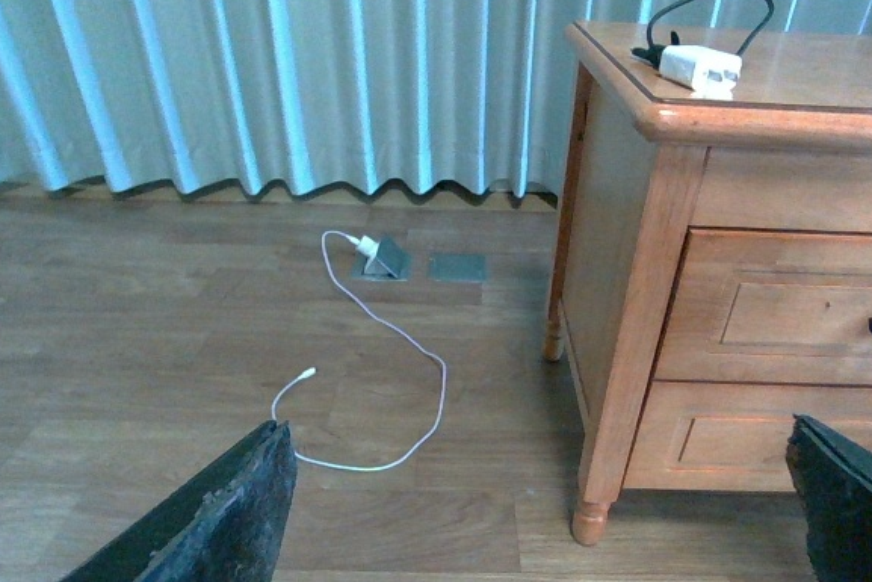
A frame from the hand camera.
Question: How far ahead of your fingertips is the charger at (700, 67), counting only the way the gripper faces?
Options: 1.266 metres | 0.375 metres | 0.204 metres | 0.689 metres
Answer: 0.375 metres

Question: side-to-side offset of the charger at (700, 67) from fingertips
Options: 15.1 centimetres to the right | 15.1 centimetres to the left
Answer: 15.1 centimetres to the right

